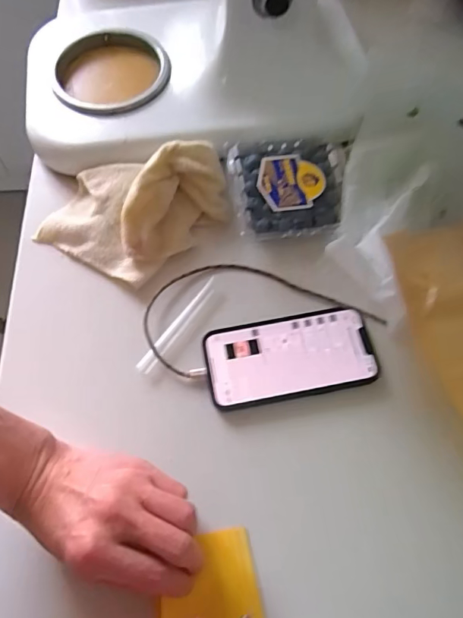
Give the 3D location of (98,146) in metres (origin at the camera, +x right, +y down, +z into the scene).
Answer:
(-0.136, -0.166, 0.458)

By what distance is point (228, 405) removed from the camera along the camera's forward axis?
15.02 inches

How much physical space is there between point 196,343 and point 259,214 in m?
0.14

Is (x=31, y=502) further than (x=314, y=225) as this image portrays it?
No

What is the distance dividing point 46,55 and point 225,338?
1.253ft

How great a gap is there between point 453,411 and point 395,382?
0.158 ft

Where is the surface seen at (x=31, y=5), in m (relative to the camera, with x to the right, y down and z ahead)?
(-0.378, -0.574, 0.848)

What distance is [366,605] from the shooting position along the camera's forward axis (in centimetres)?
40.7

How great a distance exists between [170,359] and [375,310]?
19.2 cm

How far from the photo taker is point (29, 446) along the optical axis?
12.69 inches

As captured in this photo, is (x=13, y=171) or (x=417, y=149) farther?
(x=13, y=171)

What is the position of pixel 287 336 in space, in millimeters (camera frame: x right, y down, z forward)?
(50, 25, 404)

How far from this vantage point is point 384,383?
1.255 ft

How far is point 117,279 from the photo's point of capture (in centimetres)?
43.1

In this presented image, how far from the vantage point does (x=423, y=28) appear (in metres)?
0.58

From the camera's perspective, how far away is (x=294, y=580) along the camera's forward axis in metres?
0.43

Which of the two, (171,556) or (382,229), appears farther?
(382,229)

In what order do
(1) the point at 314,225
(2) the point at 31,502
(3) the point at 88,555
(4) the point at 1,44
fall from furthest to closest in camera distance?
(4) the point at 1,44 → (1) the point at 314,225 → (2) the point at 31,502 → (3) the point at 88,555

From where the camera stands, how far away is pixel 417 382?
1.201 ft

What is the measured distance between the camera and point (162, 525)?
0.969 ft

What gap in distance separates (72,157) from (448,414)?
16.97 inches

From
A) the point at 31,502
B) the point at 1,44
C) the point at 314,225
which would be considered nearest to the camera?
the point at 31,502

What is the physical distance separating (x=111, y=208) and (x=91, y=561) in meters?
0.31
